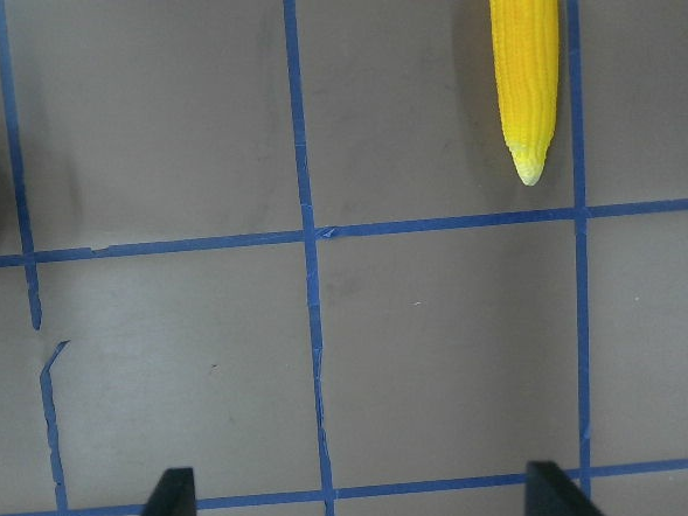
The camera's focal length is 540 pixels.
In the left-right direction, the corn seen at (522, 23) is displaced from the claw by 0.142 m right.
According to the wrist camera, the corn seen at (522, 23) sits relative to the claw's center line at 0.227 m up.
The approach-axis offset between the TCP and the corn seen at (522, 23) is 0.277 m.
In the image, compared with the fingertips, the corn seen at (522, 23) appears higher.
